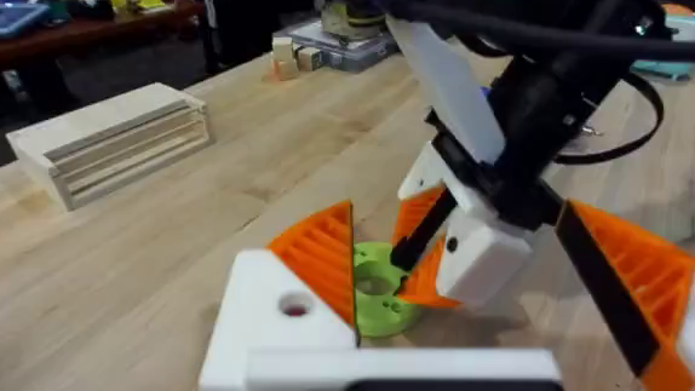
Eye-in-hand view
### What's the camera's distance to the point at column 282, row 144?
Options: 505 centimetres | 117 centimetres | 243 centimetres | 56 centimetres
56 centimetres

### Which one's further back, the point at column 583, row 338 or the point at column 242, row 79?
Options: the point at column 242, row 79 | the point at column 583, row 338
the point at column 242, row 79

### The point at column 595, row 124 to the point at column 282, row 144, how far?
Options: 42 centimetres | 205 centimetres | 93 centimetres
42 centimetres

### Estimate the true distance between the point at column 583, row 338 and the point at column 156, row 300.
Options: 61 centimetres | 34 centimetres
34 centimetres

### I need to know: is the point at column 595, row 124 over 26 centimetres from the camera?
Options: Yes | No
Yes

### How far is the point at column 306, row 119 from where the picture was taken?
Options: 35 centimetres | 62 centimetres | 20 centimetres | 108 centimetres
62 centimetres

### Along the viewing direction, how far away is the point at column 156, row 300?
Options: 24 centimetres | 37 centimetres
37 centimetres

